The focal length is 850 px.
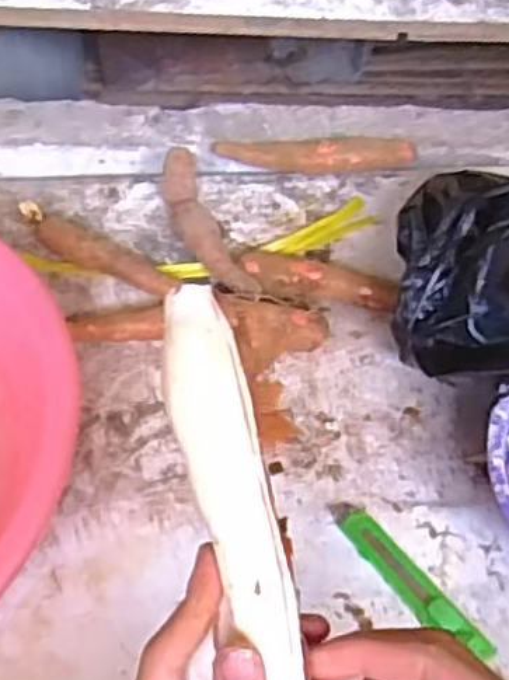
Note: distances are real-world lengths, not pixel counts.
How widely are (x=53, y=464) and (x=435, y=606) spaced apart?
28.0cm

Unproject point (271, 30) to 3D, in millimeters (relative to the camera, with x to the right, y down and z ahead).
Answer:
(19, -347, 930)

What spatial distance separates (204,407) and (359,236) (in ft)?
1.694

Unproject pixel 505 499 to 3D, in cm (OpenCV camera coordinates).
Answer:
(16.7, 10.6, 57.3)

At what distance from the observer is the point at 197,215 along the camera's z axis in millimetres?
771

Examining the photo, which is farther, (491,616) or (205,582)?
(491,616)

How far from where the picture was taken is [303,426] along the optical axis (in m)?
0.683

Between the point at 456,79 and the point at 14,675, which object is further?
the point at 456,79

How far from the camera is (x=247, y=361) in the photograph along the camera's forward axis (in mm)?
381

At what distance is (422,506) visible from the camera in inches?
25.32

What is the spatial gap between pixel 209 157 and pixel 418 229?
0.836 ft

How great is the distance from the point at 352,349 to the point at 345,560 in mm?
189

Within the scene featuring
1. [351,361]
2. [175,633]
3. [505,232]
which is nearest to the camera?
[175,633]

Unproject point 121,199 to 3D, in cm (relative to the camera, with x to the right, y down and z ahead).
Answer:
(-13.0, -13.7, 81.8)

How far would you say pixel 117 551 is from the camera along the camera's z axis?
0.605 metres

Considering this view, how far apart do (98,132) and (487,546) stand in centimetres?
54.3

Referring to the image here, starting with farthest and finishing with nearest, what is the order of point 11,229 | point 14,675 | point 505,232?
point 11,229, point 505,232, point 14,675

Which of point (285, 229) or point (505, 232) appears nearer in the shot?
point (505, 232)

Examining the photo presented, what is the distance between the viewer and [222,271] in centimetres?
74.5

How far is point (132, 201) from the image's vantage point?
0.816m

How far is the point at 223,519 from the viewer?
1.029 ft

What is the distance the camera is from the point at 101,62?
5.636 feet

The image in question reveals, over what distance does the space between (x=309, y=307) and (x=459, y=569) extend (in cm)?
24.8
